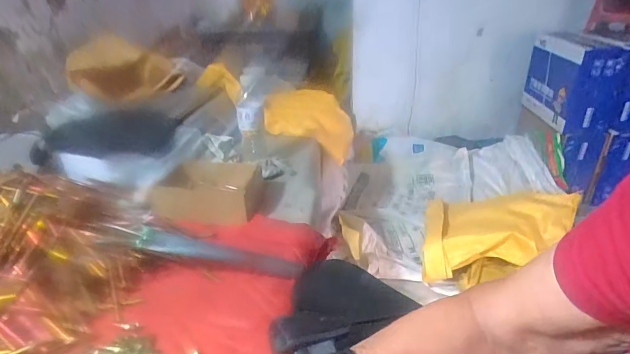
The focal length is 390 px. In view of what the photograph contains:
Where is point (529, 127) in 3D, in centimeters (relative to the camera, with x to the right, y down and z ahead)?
(90.1, -21.0, 162.2)

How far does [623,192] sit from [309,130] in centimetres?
109.6

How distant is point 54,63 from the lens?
1.461 m

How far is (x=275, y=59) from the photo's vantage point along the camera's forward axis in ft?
8.278

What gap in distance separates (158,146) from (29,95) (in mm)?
749

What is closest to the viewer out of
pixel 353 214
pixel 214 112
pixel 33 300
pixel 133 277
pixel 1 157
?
pixel 33 300

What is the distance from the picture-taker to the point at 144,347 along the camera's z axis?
0.451 meters

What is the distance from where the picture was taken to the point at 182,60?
1.540 meters

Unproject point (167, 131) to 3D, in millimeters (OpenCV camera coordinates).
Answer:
(-329, -102, 859)

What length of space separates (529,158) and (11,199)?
1715 mm

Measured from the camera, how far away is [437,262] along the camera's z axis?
115.0cm

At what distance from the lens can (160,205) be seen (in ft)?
2.357

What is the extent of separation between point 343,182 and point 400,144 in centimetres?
58.3

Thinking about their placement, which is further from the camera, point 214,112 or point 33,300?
point 214,112

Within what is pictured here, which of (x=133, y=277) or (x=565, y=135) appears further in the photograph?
(x=565, y=135)

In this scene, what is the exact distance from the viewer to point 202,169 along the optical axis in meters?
0.811

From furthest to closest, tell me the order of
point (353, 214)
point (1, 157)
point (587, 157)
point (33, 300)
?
point (587, 157)
point (353, 214)
point (1, 157)
point (33, 300)

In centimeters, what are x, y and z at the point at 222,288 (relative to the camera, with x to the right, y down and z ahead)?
(-12.8, 15.4, 53.5)

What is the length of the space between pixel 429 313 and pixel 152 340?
32.9 cm

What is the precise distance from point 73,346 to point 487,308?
18.58 inches

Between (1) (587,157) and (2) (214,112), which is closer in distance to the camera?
(2) (214,112)

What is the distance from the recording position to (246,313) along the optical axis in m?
0.486

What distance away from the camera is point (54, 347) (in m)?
0.460
